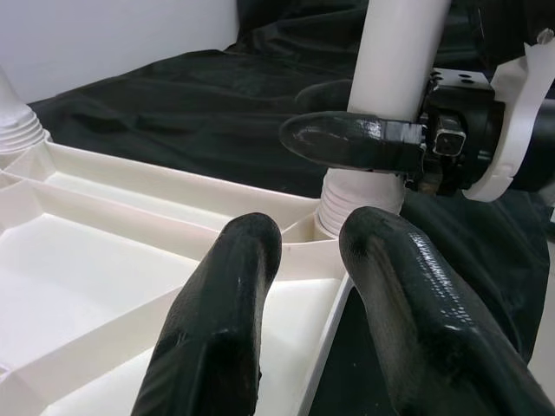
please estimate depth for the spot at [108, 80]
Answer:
Roughly 0.568 m from the viewpoint.
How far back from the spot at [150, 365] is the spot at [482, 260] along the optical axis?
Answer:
It's 0.214 m deeper.
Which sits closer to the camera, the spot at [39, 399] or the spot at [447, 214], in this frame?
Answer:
The spot at [39, 399] is nearer the lens.
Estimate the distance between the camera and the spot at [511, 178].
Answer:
Close to 0.165 m.
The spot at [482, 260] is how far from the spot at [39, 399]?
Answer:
That's roughly 0.296 m.
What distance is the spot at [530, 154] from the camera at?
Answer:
I'd say 0.159 m.
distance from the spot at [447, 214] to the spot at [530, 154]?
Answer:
About 0.153 m apart.
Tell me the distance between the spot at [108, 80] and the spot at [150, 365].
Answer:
About 0.616 m, straight-line.
